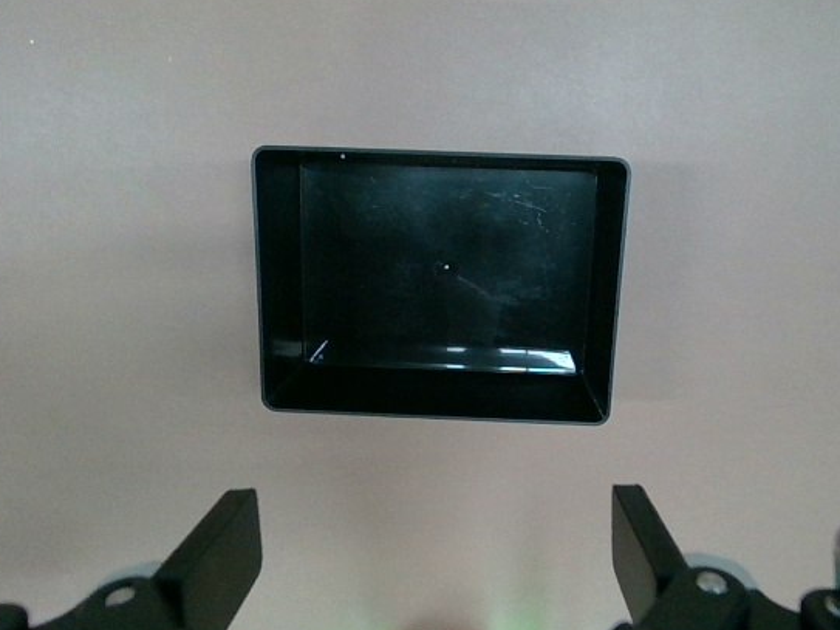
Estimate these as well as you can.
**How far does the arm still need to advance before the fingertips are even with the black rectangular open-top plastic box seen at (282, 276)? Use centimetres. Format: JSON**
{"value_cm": 40.2}

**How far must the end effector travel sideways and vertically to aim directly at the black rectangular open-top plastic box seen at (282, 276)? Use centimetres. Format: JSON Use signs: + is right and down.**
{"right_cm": -16.7, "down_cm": -1.5}

